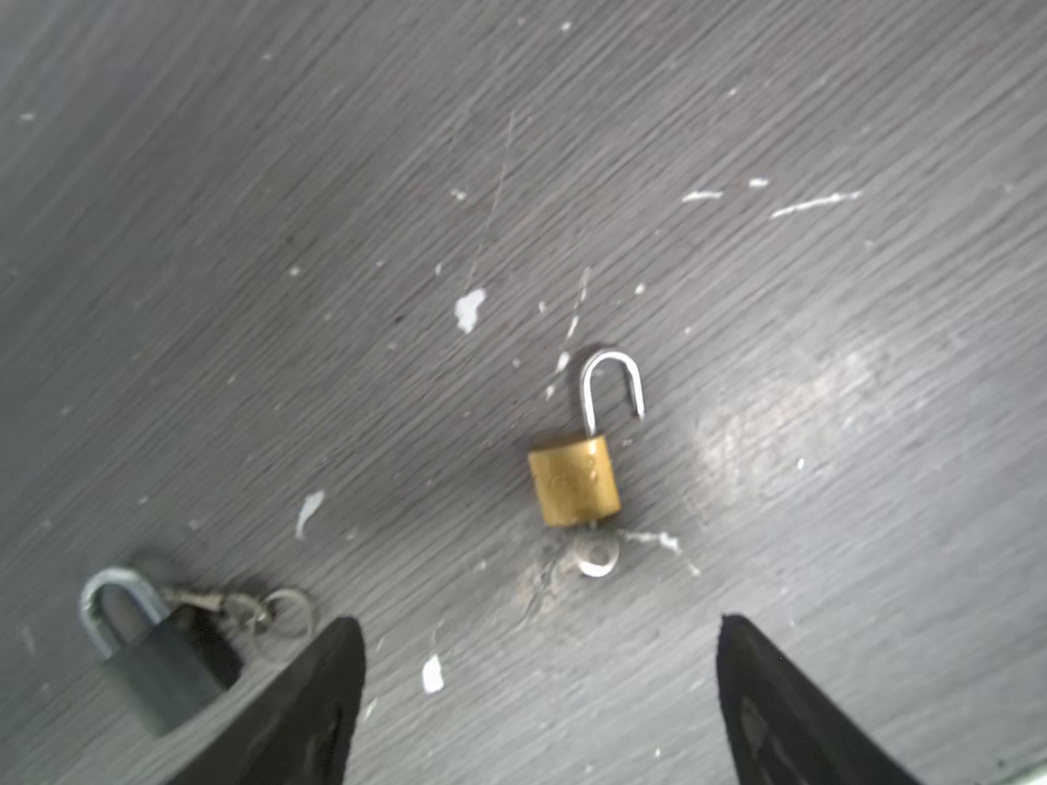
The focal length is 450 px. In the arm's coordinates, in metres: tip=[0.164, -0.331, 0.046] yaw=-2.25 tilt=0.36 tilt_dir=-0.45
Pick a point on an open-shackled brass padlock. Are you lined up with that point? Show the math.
Open-shackled brass padlock: pixel (574, 482)
Going straight down, the gripper lands at: (541, 558)
Gap right in the picture ~ 0.008 m
Gap up in the picture ~ 0.025 m
Picture right, in the arm's axes = (cos(yaw), sin(yaw)) = (cos(-2.25), sin(-2.25)) = (-0.628, -0.778)
Picture up, in the arm's axes = (-sin(yaw), cos(yaw)) = (0.778, -0.628)
Move = gap right * picture right + gap up * picture up = 0.008 * (-0.628, -0.778) + 0.025 * (0.778, -0.628) = (0.014, -0.022) m
Target = tip + move = (0.164, -0.331) + (0.014, -0.022) = (0.178, -0.353) m
Distance to move = sqrt(0.014**2 + (-0.022)**2) = 0.026 m
Lined up (within 0.02 m)? 0.026 >= 0.02, so no
